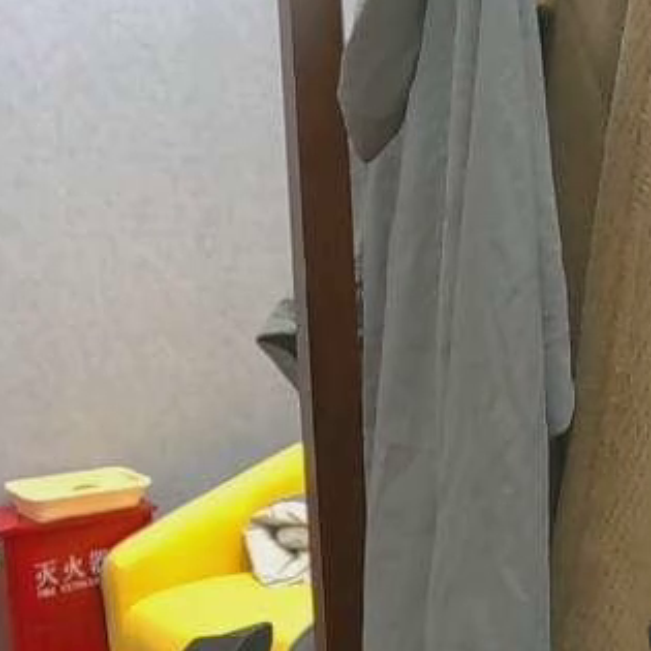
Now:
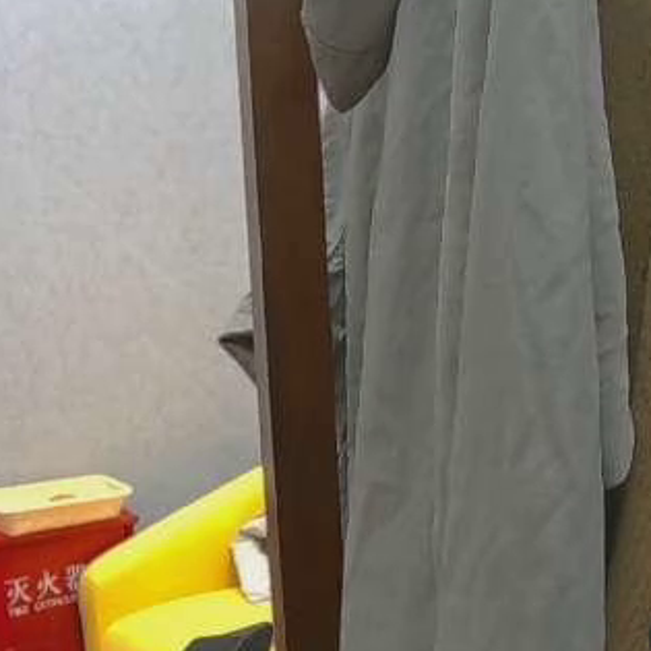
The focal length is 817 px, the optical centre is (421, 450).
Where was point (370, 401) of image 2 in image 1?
[388, 382]
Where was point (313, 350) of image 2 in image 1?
[340, 344]
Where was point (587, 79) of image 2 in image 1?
[539, 159]
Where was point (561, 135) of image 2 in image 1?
[520, 197]
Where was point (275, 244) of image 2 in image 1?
[312, 261]
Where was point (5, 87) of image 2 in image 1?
[33, 104]
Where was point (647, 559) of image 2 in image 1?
[582, 482]
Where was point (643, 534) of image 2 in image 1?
[580, 466]
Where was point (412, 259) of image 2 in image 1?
[419, 275]
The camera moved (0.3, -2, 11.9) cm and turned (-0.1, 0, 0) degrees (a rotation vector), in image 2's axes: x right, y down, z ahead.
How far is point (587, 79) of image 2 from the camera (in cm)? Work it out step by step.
In image 1: (539, 159)
Lens distortion: small
Without the rotation = (539, 159) rotated by (0.1, 0, 0) degrees = (539, 157)
Disparity in y = 157 - 79 = 78 px
Pixels from centre = 157 - 450 = -293 px
Depth = (focal length × move down - pixels from centre × move ahead) / disparity = (817 × (-2) - (-293) × 11.9) / 78 = (-1634 - (-3486.7)) / 78 = 1852.7 / 78 = 23.8 cm
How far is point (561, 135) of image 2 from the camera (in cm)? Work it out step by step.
In image 1: (520, 197)
Lens distortion: small
Without the rotation = (520, 197) rotated by (0.1, 0, 0) degrees = (520, 195)
Disparity in y = 195 - 135 = 60 px
Pixels from centre = 195 - 450 = -255 px
Depth = (focal length × move down - pixels from centre × move ahead) / disparity = (817 × (-2) - (-255) × 11.9) / 60 = (-1634 - (-3034.5)) / 60 = 1400.5 / 60 = 23.3 cm
